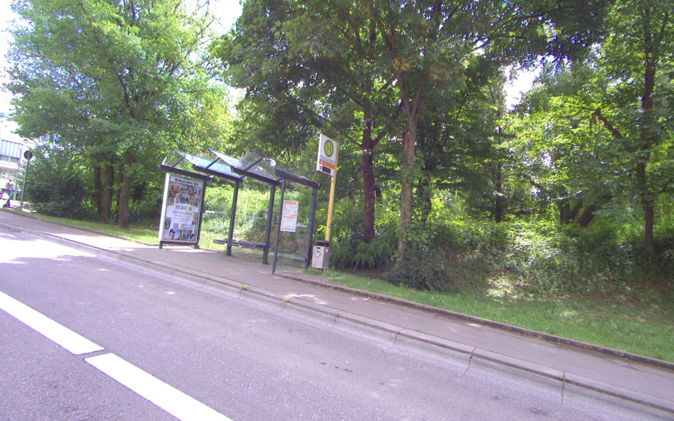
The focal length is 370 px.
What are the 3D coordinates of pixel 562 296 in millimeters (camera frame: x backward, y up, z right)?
(-9802, -2225, 6056)

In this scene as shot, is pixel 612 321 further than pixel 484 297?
No

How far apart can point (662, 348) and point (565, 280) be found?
4.69 metres

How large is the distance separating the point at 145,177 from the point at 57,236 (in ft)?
19.0

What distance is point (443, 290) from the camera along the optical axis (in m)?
9.70

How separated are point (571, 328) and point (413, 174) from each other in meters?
4.84

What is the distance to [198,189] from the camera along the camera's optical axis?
1226 cm

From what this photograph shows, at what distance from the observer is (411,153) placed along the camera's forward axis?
31.6 feet

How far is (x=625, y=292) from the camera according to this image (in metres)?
9.56

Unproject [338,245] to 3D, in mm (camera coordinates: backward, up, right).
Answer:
(-13184, -1198, 69)

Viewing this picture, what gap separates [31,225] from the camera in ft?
43.7

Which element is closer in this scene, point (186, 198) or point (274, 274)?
point (274, 274)

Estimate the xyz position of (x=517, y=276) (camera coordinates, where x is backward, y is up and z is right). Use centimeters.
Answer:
(-1098, -190, 541)

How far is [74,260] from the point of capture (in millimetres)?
8133

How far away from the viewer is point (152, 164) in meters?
16.5

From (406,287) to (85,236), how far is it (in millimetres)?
10094

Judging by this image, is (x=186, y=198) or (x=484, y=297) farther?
(x=186, y=198)

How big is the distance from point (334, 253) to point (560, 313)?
6424 mm

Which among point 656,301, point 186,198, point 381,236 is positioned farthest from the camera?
point 381,236

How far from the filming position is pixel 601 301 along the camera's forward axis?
9286 mm

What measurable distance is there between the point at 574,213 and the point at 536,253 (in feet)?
41.6

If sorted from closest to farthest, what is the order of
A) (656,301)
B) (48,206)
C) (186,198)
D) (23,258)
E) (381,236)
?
(23,258)
(656,301)
(186,198)
(381,236)
(48,206)

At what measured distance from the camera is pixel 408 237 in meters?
9.66
